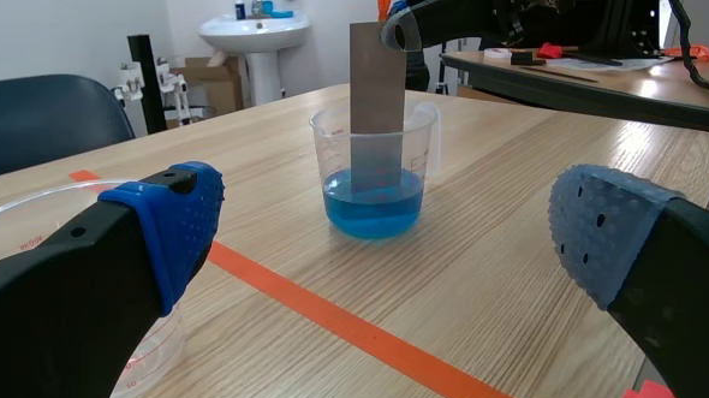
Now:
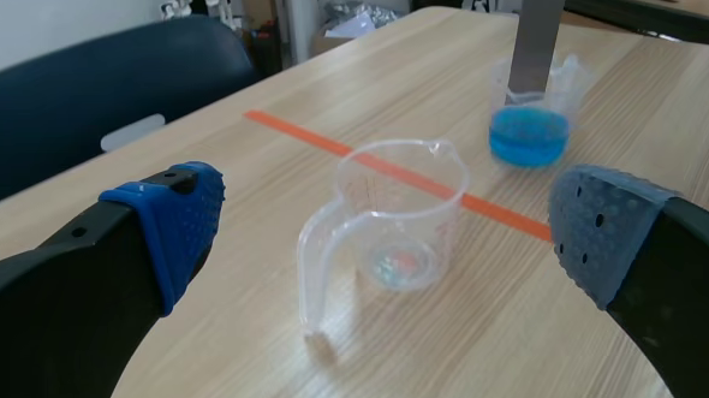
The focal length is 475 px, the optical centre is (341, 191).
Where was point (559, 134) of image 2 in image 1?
[394, 191]
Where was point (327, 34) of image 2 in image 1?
hidden
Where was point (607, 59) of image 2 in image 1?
[510, 128]
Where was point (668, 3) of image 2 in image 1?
[589, 82]
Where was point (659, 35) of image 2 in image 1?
[577, 112]
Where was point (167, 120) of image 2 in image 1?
hidden
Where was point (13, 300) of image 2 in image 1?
on the gripper
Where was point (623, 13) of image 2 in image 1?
[546, 94]
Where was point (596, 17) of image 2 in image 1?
[522, 99]
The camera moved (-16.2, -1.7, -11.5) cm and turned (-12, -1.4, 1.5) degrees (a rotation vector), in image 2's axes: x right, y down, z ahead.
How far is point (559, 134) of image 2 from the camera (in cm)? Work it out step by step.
Same point in image 1: (394, 191)
Lens distortion: small
Without the rotation = (394, 191) rotated by (12, 1.4, -1.5) degrees = (406, 88)
Shift in x = 406 − 559 = -153 px
Pixels from centre = 406 − 341 = 65 px
Depth = (focal length × move right − pixels from centre × move ahead) / shift = (475 × (-16.2) − 65 × (-11.5)) / (-153) = (-7695 − (-747.5)) / (-153) = -6947.5 / (-153) = 45.4 cm
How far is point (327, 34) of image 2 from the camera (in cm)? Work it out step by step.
Same point in image 1: hidden, so can't triangulate
Depth ≈ 249.5 cm
